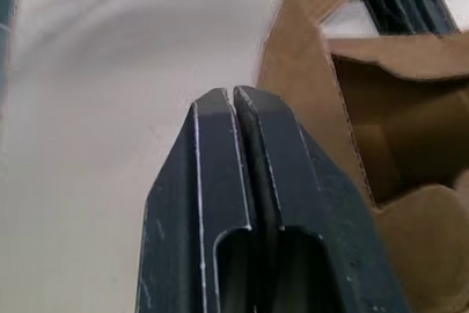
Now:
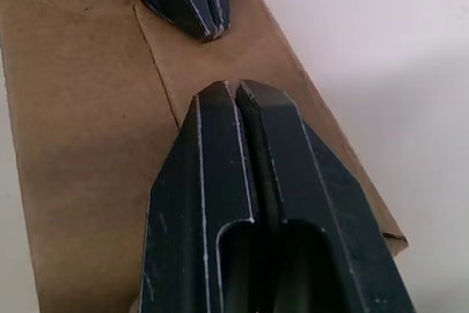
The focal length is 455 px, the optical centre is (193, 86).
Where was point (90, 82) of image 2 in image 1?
hidden
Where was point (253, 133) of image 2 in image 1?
on the gripper
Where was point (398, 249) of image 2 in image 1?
on the gripper
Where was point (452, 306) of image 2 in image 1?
out of view
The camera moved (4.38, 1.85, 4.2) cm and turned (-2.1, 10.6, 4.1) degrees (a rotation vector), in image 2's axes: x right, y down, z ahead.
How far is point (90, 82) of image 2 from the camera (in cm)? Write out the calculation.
Same point in image 1: hidden, so can't triangulate
Depth by eye ≈ 10.5 cm
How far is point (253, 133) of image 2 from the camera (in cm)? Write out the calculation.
Same point in image 1: it moves with the camera, so can't triangulate
Depth by eye ≈ 7.9 cm
